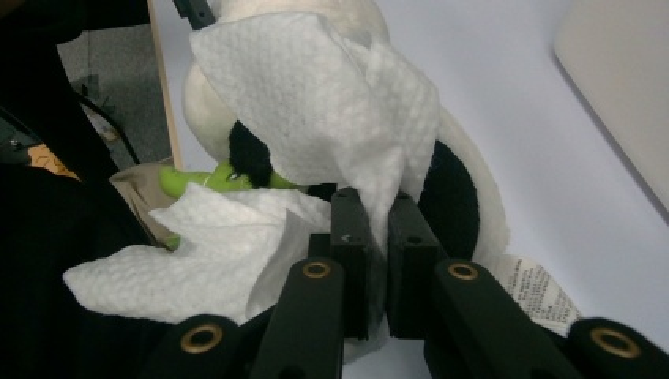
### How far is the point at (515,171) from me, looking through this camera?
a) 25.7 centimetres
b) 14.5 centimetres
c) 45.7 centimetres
a

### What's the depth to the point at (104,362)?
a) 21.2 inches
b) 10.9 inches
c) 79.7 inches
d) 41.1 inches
b

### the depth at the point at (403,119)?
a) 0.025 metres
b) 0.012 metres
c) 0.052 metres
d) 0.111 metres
d

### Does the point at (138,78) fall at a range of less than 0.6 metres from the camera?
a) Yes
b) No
b

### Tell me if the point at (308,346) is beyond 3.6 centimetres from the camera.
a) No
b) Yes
b

